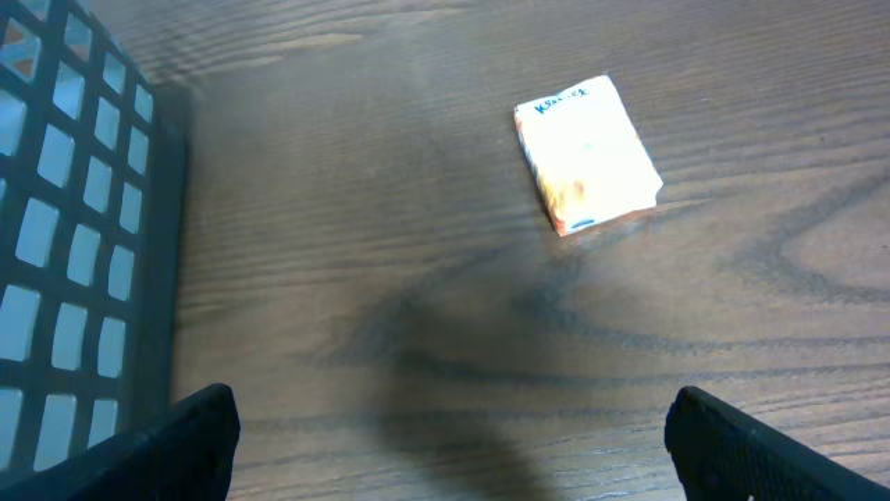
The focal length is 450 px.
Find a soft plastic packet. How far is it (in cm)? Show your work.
Location: (601, 183)
Edges: (563, 91), (613, 218)
Apparent size = sqrt((613 - 563)^2 + (218 - 91)^2) = 136 px
Actual size: about 7.4 cm
Depth = focal length * actual size / apparent size = 450 * 7.4 / 136 = 24.5 cm
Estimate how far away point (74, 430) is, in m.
0.174
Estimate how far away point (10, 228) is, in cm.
15.9
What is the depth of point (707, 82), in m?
0.260
